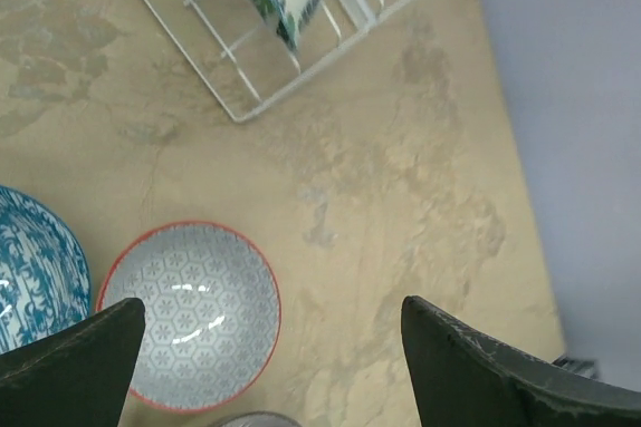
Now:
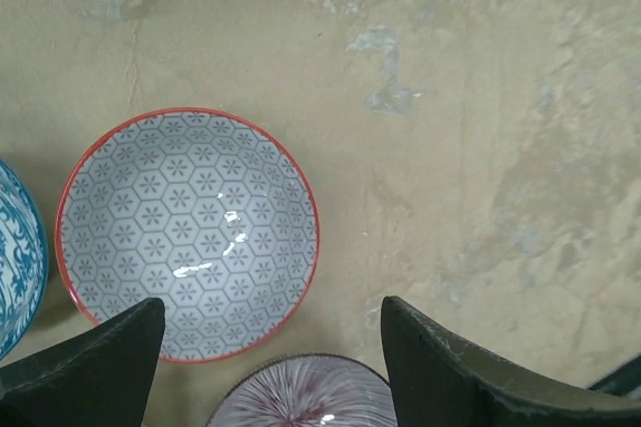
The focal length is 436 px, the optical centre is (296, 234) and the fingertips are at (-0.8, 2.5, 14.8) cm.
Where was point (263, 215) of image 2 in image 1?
[231, 304]
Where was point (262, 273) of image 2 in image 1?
[225, 349]
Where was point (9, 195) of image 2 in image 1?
[42, 259]
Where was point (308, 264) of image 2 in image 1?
[270, 344]
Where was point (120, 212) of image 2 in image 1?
[128, 286]
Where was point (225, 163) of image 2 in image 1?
[211, 262]
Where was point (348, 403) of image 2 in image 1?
out of view
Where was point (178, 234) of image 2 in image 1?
[162, 310]
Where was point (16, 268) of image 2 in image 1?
[25, 320]
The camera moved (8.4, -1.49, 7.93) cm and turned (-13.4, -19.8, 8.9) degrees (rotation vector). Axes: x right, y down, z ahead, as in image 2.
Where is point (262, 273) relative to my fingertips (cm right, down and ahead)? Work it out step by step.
Match in image 1: (225, 349)
Lens distortion: small
With the camera's turn undone = (225, 349) rotated by (13.4, 19.8, -8.9) degrees = (388, 242)
Shift in x = 388 - 262 = 126 px
Pixels from centre = 388 - 296 = 92 px
Depth = (focal length * move right - pixels from centre * move ahead) / shift = (436 * 8.4 - 92 * 7.93) / 126 = (3662.4 - 729.56) / 126 = 2932.84 / 126 = 23.3 cm
Right of the camera = (x - centre x) * depth / focal length = (262 - 296) * 23.3 / 436 = -1.8 cm
Down from the camera = (y - centre y) * depth / focal length = (273 - 234) * 23.3 / 436 = 2.1 cm
Offset = (right, down, depth) - fingertips = (-1.8, 2.1, 23.3) - (-0.8, 2.5, 14.8) = (-1.0, -0.4, 8.5) cm
If I closed now, would that point be between the fingertips? no
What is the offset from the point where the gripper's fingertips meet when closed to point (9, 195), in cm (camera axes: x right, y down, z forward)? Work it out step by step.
Match in image 1: (42, 259)
Lens distortion: small
With the camera's turn undone = (42, 259) rotated by (13.4, 19.8, -8.9) degrees = (213, 183)
Shift in x = 213 - 9 = 204 px
Pixels from centre = 213 - 296 = -83 px
Depth = (focal length * move right - pixels from centre * move ahead) / shift = (436 * 8.4 - (-83) * 7.93) / 204 = (3662.4 - (-658.19)) / 204 = 4320.59 / 204 = 21.2 cm
Right of the camera = (x - centre x) * depth / focal length = (9 - 296) * 21.2 / 436 = -14.0 cm
Down from the camera = (y - centre y) * depth / focal length = (195 - 234) * 21.2 / 436 = -1.9 cm
Offset = (right, down, depth) - fingertips = (-14.0, -1.9, 21.2) - (-0.8, 2.5, 14.8) = (-13.2, -4.4, 6.4) cm
If I closed now, would that point be between the fingertips? no
